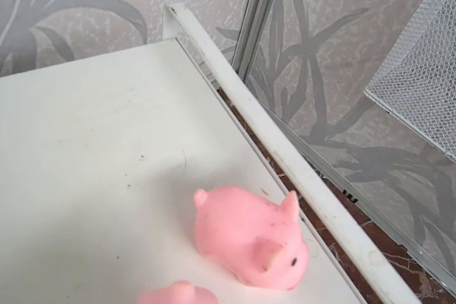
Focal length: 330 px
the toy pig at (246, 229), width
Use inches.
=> 1.6in.
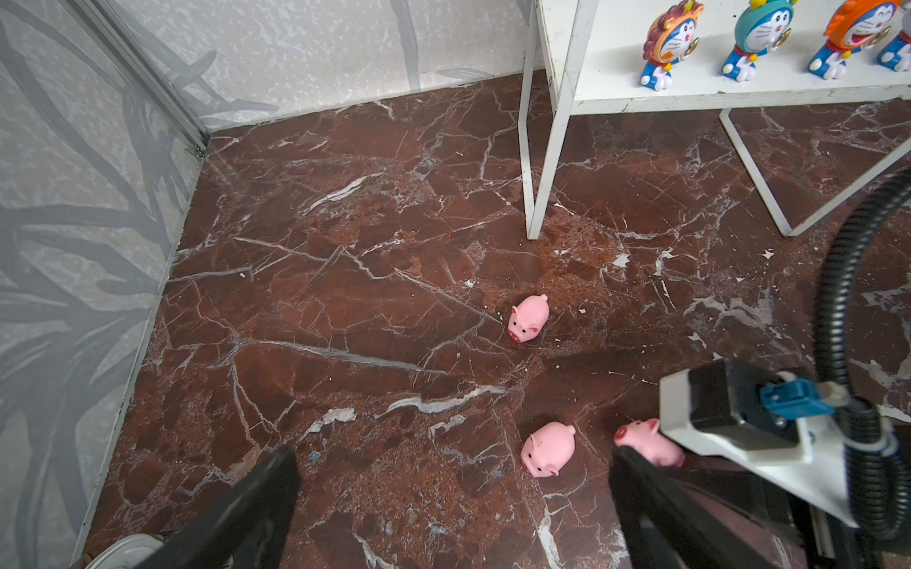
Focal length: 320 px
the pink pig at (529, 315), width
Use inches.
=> 1.5in.
